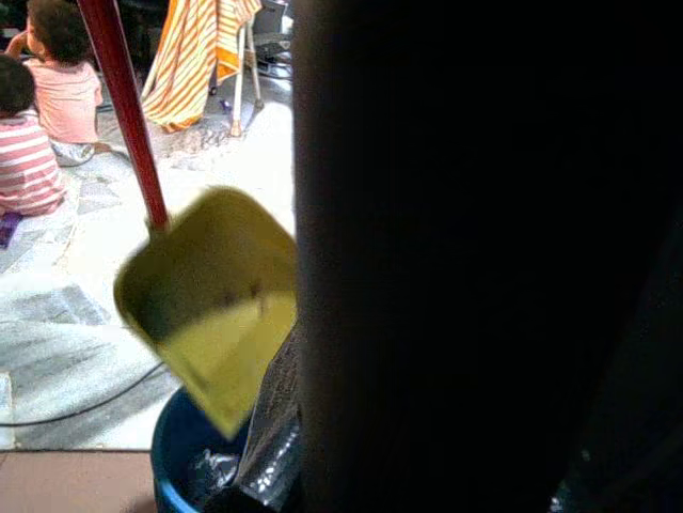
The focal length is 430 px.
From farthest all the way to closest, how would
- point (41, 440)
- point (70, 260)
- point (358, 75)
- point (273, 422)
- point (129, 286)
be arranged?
point (70, 260) > point (41, 440) > point (129, 286) > point (273, 422) > point (358, 75)

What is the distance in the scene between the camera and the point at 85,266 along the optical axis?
46.80 inches

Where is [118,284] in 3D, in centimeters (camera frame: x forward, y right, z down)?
(47.8, -24.6, 3.6)

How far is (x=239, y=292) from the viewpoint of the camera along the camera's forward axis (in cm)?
59.4

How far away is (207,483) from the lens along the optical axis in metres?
0.725

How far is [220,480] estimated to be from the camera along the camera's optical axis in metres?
0.738

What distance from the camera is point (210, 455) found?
756 mm

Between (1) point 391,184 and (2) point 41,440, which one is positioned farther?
(2) point 41,440

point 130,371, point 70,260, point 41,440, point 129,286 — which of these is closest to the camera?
point 129,286

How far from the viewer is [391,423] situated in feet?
0.202

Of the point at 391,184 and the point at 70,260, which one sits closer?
the point at 391,184

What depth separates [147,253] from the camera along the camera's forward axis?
0.499 metres

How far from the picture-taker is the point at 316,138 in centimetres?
5.5

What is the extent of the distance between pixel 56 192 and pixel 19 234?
17.0 cm

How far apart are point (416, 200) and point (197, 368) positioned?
54.5 centimetres

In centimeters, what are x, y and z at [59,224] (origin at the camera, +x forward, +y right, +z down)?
(130.7, -85.3, -8.2)

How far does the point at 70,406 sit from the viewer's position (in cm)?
86.0

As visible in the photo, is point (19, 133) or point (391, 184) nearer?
point (391, 184)

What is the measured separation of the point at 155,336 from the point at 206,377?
8.2 cm

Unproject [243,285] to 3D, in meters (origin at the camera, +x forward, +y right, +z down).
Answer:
(0.595, -0.134, 0.047)

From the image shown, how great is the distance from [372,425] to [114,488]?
2.941 feet

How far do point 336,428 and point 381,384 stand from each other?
11mm

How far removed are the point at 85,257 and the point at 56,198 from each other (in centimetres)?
26.4
